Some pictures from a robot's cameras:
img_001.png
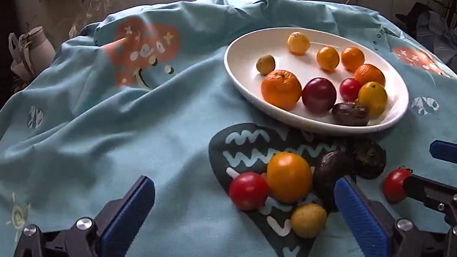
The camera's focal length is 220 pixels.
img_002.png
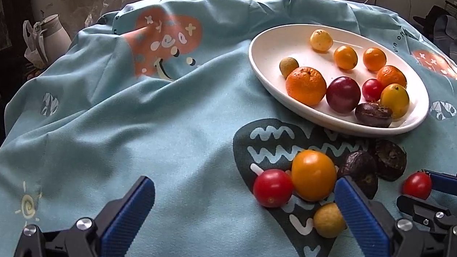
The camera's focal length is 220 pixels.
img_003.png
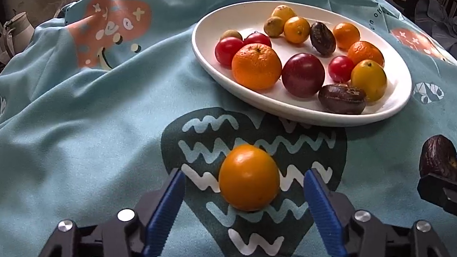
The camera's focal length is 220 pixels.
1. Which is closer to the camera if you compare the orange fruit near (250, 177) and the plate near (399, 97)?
The orange fruit.
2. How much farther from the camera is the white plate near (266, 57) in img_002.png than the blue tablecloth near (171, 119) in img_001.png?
2.3 inches.
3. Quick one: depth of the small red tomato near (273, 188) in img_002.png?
Around 6.0 inches.
